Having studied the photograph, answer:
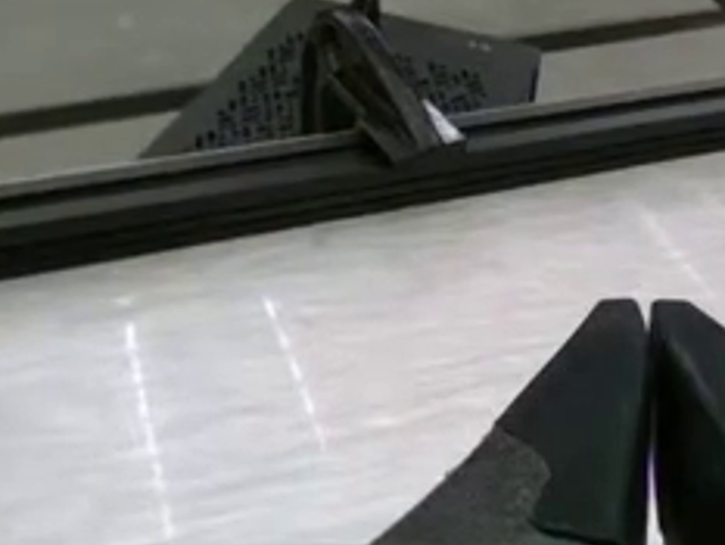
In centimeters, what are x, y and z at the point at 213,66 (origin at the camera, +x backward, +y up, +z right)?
(-187.9, 37.4, -26.3)

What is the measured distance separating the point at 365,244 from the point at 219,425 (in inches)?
2.99

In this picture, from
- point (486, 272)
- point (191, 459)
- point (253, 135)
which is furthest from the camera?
point (253, 135)

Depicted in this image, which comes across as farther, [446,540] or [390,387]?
[390,387]

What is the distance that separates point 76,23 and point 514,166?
1800 mm

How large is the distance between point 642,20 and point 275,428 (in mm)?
1900

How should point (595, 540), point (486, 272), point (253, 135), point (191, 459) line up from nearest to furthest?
point (595, 540)
point (191, 459)
point (486, 272)
point (253, 135)

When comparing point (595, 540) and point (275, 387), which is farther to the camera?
point (275, 387)

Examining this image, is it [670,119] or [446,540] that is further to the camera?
[670,119]

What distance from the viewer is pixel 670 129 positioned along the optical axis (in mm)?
342

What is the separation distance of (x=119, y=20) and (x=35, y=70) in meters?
0.208

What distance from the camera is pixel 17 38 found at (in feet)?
6.375

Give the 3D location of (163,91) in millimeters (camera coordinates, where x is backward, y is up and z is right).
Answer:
(-1821, 317, -337)

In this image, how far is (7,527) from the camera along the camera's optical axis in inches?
9.87

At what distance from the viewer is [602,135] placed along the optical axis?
0.336 m

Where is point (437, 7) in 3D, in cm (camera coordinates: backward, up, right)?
(-203.1, 54.0, 15.3)

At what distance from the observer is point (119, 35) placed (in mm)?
1946

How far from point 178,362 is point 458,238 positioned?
9.1cm

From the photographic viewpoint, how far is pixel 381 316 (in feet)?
0.967

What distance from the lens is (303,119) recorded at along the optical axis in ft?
1.219

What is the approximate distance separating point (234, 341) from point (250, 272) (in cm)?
2.7

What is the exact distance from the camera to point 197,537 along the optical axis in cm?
24.6

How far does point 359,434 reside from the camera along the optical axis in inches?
10.42
